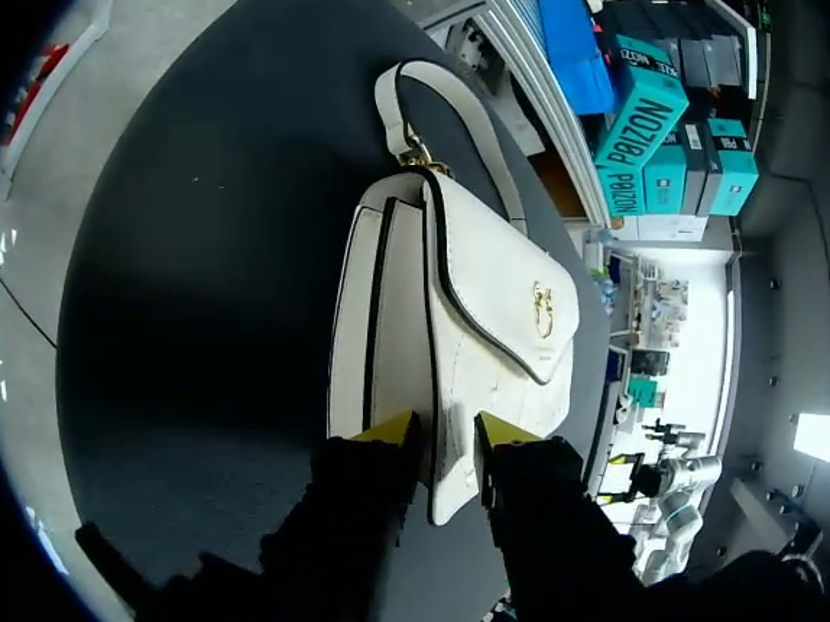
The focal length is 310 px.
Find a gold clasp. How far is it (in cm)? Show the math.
Pixel: (541, 294)
Edges: (543, 288), (543, 337)
Size in pixels = 337 - 288 = 49 px
Real size: about 2.8 cm
Depth = focal length * real size / size in pixels = 310 * 2.8 / 49 = 17.7 cm
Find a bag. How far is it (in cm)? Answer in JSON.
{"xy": [457, 316], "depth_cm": 11.1}
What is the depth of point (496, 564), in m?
0.318
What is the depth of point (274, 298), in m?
0.105
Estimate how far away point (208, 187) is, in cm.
8.0
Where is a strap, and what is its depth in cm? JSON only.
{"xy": [435, 77], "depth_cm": 16.1}
